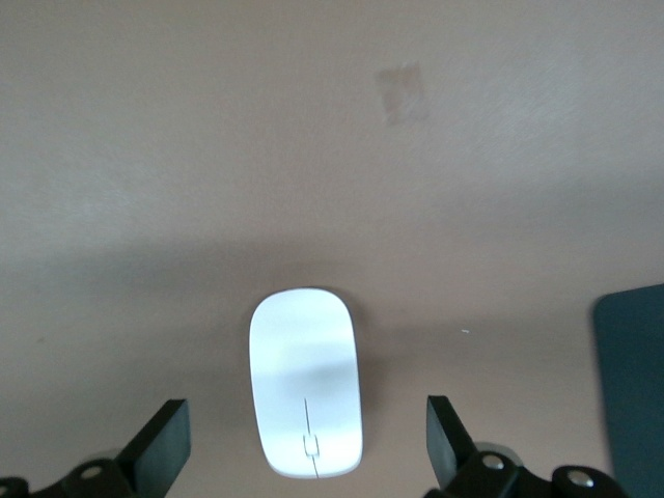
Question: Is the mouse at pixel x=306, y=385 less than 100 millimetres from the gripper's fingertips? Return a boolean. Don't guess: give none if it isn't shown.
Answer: True

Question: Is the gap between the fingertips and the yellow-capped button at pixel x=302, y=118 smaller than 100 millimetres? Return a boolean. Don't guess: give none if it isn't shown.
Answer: none

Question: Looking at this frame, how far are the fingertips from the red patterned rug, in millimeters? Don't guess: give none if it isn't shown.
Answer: none

